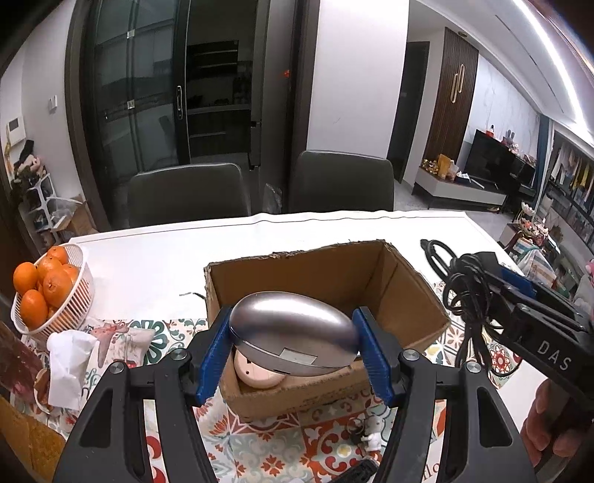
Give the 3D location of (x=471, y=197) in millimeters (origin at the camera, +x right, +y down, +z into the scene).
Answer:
(2294, -717, 2244)

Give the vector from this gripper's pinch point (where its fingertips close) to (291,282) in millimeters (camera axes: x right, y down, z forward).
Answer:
(-3, 3, 150)

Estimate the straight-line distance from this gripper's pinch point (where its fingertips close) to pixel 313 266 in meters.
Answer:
0.147

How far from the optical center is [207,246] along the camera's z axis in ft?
1.568

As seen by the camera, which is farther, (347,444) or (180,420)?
(347,444)

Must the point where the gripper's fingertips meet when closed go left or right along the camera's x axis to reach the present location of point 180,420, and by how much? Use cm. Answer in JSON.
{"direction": "left", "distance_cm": 3.0}

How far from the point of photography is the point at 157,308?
34.5 centimetres

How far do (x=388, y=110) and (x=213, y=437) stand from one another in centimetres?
165.9

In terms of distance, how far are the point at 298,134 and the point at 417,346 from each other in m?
1.301

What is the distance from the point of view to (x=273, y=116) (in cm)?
129.2

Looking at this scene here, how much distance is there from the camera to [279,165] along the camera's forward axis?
5.072ft

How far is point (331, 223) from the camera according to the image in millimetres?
578

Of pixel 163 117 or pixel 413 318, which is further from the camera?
pixel 163 117

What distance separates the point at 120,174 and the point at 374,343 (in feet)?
5.699

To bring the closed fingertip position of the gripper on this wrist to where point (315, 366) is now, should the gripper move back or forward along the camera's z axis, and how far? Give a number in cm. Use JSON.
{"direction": "back", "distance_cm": 4.3}

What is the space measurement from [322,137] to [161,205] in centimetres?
103.8

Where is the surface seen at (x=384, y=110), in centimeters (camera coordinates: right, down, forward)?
(57.2, -90.8, 117.2)

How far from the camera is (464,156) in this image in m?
2.271

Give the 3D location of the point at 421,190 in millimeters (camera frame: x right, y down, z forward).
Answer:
(1546, -755, 2407)

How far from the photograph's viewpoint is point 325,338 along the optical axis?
8.6 cm

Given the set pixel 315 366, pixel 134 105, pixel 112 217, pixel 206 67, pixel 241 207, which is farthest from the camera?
pixel 206 67

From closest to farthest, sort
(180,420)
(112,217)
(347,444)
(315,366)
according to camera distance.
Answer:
(180,420) < (315,366) < (347,444) < (112,217)

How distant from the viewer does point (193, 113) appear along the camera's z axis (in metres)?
2.369

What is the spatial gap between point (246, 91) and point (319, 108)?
6.928 ft

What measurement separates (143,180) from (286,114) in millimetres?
1097

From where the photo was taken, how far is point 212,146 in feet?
9.144

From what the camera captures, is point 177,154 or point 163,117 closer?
point 163,117
